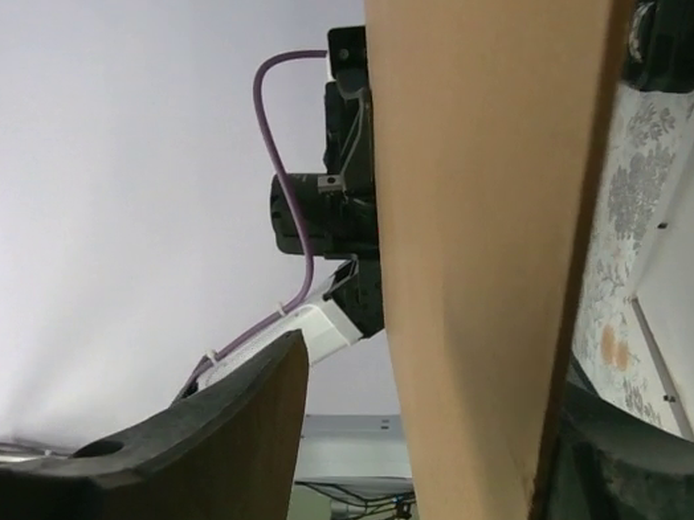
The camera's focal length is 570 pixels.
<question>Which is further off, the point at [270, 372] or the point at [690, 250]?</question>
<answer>point at [690, 250]</answer>
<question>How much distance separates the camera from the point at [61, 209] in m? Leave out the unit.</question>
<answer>0.927</answer>
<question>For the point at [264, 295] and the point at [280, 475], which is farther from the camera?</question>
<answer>point at [264, 295]</answer>
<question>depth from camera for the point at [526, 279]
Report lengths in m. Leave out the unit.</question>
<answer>0.085</answer>
